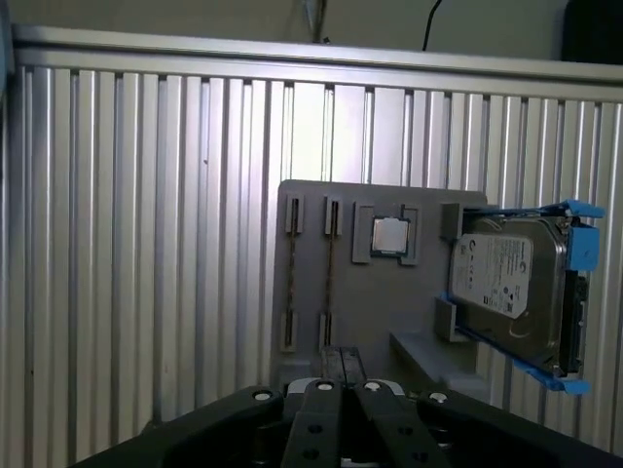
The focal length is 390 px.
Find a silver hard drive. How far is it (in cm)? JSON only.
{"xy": [506, 284], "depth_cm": 28.5}
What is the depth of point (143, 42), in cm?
35.3
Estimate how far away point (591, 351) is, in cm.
40.3
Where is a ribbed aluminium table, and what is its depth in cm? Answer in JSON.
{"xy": [146, 244], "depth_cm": 36.5}
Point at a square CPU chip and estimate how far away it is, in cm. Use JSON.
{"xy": [391, 236], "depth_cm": 36.2}
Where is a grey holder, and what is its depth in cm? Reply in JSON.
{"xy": [389, 302], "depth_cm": 37.7}
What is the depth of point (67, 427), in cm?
36.7
